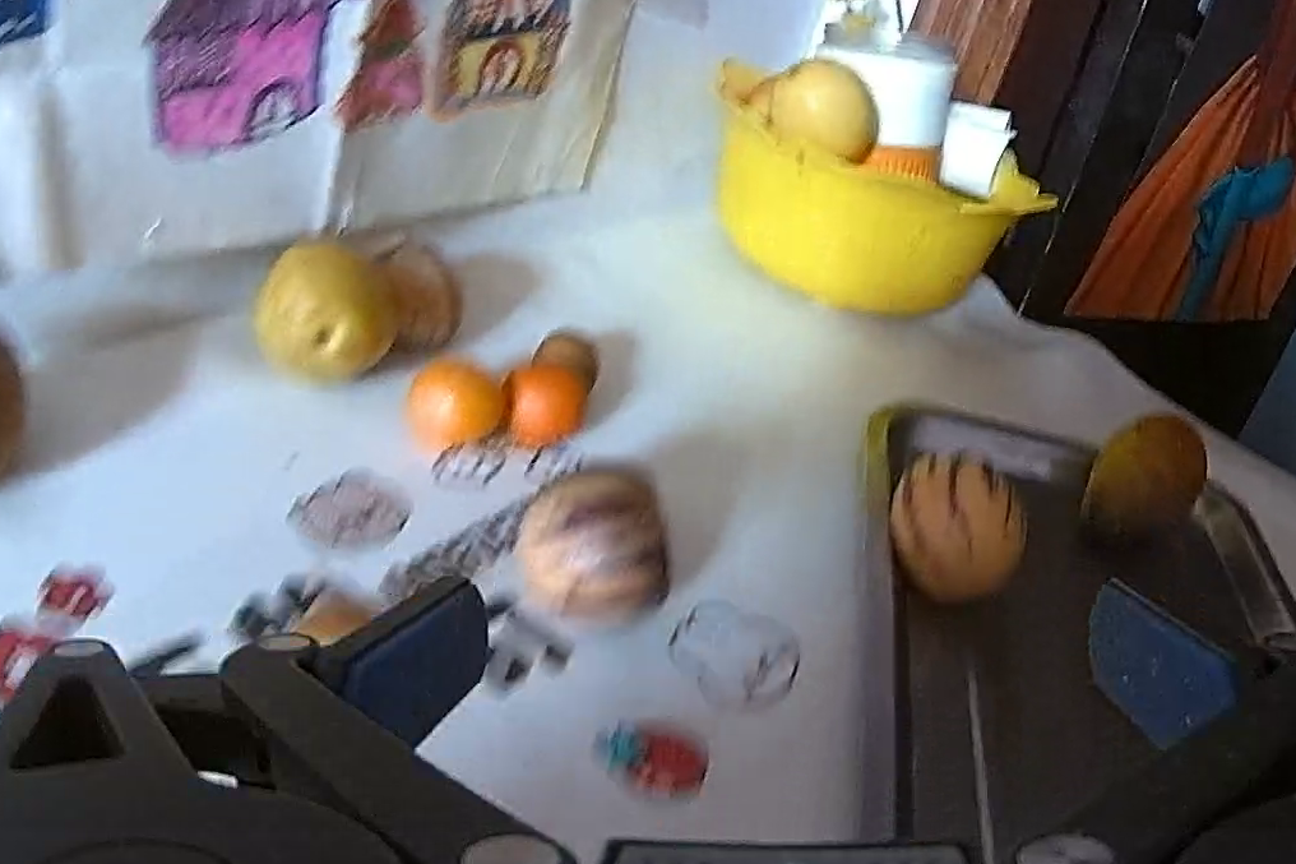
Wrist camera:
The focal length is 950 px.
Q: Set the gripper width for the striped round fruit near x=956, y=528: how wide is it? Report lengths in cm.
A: approximately 5.0 cm
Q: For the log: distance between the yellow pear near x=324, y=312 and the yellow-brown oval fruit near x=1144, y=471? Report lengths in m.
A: approximately 0.346 m
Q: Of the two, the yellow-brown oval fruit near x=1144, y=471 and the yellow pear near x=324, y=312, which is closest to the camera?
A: the yellow pear
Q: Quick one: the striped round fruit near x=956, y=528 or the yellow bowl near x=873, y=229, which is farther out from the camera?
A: the yellow bowl
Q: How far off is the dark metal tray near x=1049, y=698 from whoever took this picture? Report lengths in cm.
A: approximately 31.3 cm
